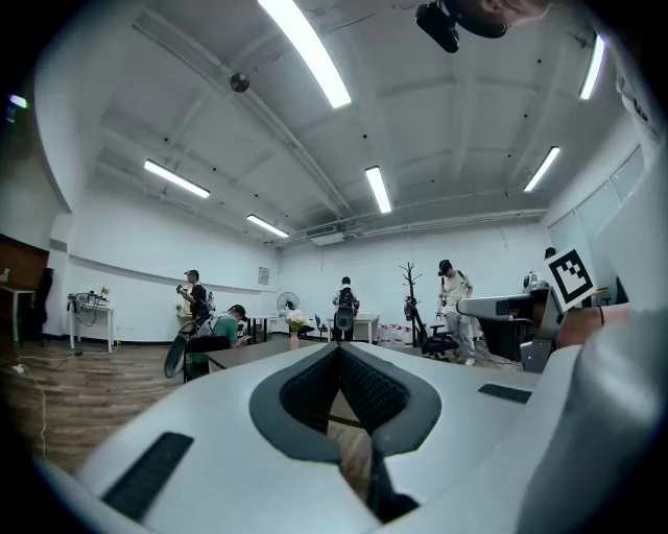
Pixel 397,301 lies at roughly 336.7 cm from the camera.
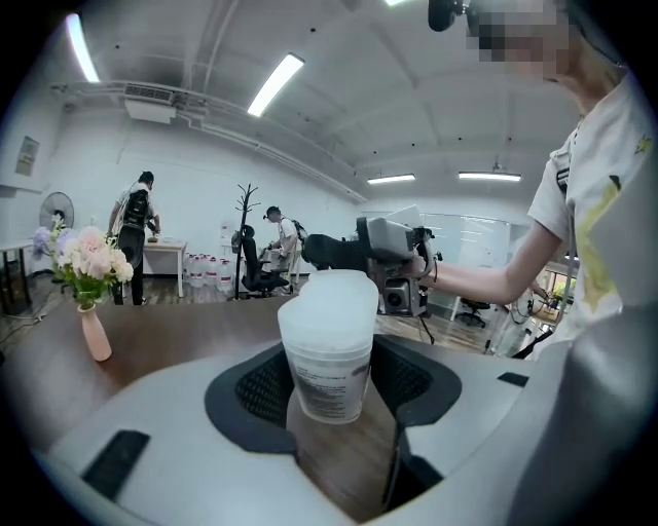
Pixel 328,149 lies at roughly 352.5 cm from the camera.
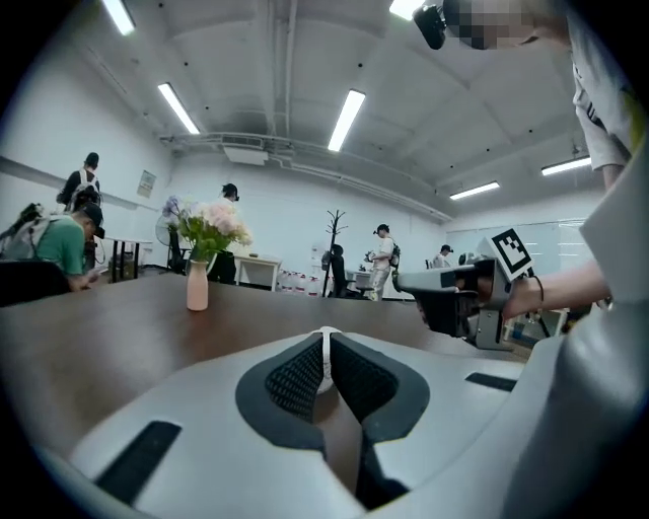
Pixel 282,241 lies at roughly 312.7 cm from the camera.
